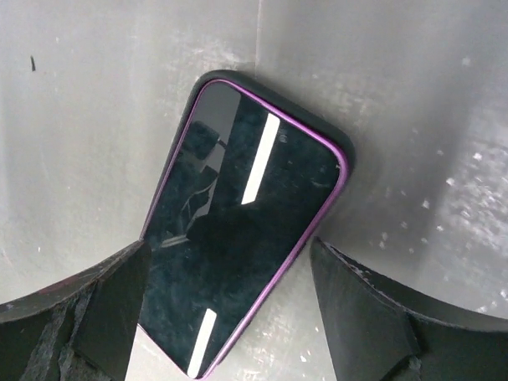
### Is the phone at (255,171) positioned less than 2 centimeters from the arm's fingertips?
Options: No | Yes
No

